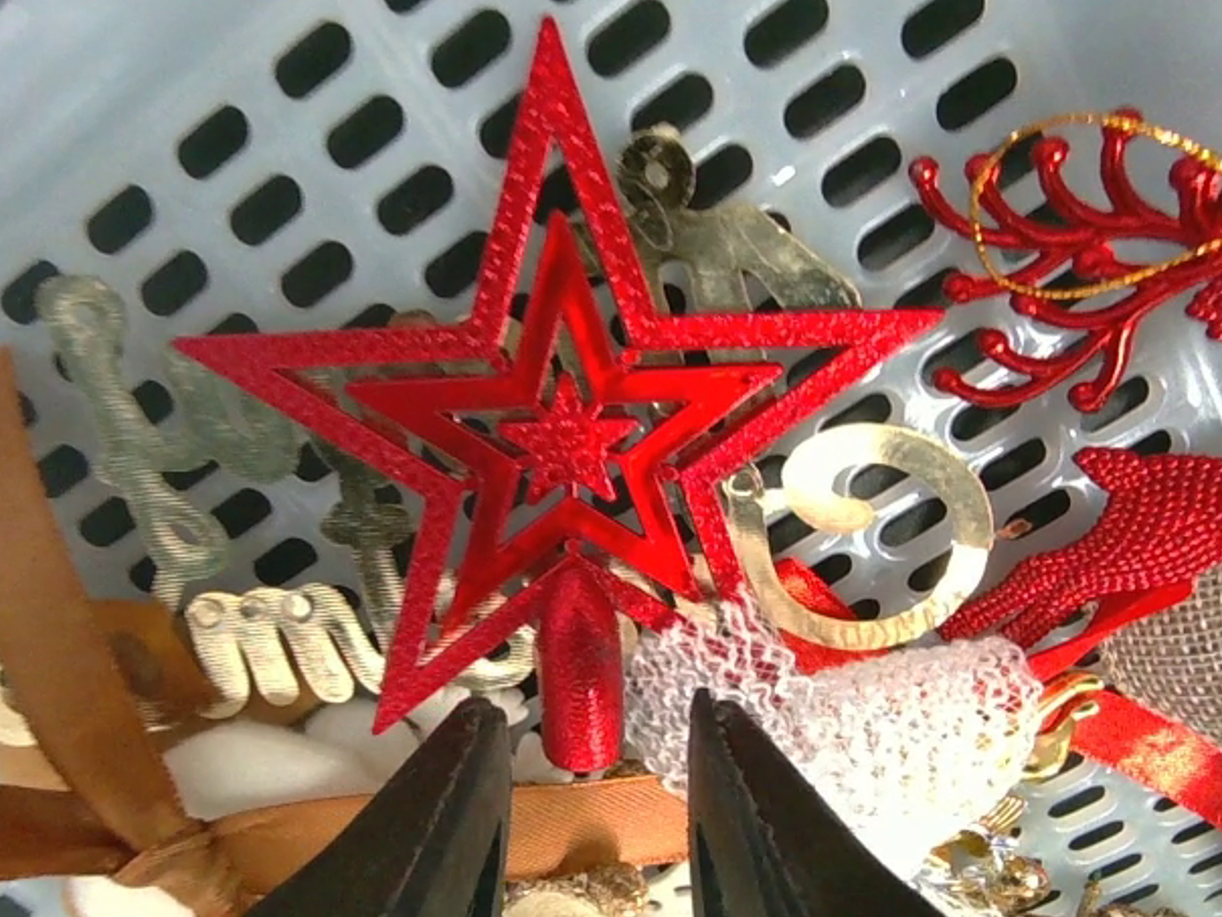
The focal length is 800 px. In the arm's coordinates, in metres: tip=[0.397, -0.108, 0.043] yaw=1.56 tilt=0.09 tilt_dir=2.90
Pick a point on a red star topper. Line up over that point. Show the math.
Red star topper: at (557, 430)
Spot straight below the gripper: (604, 709)
Error right in the picture ≈ -0.005 m
Error up in the picture ≈ 0.034 m
Picture right, in the arm's axes = (cos(yaw), sin(yaw)) = (cos(1.56), sin(1.56)) = (0.011, 1.000)
Picture up, in the arm's axes = (-sin(yaw), cos(yaw)) = (-1.000, 0.011)
Move = error right × picture right + error up × picture up = -0.005 × (0.011, 1.000) + 0.034 × (-1.000, 0.011) = (-0.034, -0.005) m
Target = tip + move = (0.397, -0.108) + (-0.034, -0.005) = (0.363, -0.113) m
Length of the move = √((-0.034)² + (-0.005)²) = 0.034 m
Lined up already (within 0.02 m)? 0.034 ≥ 0.02, so no
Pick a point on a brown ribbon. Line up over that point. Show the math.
Brown ribbon: at (71, 743)
Spot straight below the gripper: (604, 709)
Error right in the picture ≈ -0.067 m
Error up in the picture ≈ -0.003 m
Picture right, in the arm's axes = (cos(yaw), sin(yaw)) = (cos(1.56), sin(1.56)) = (0.011, 1.000)
Picture up, in the arm's axes = (-sin(yaw), cos(yaw)) = (-1.000, 0.011)
Move = error right × picture right + error up × picture up = -0.067 × (0.011, 1.000) + (-0.003) × (-1.000, 0.011) = (0.002, -0.067) m
Target = tip + move = (0.397, -0.108) + (0.002, -0.067) = (0.399, -0.175) m
Length of the move = √(0.002² + (-0.067)²) = 0.067 m
Lined up already (within 0.02 m)? 0.067 ≥ 0.02, so no
